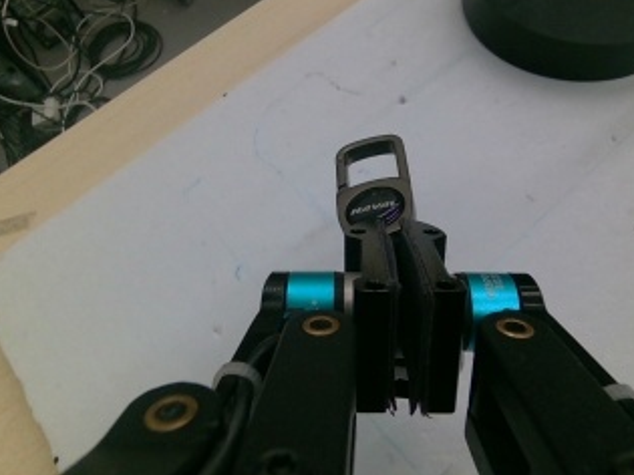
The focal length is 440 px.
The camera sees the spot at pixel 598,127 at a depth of 25 cm.
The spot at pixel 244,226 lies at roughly 26 cm from the camera.
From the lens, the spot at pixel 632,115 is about 25 cm away.
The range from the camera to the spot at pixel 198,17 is 135 cm.
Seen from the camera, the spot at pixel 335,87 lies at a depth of 29 cm.
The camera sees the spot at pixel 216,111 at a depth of 30 cm.
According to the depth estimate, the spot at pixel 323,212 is 25 cm from the camera.
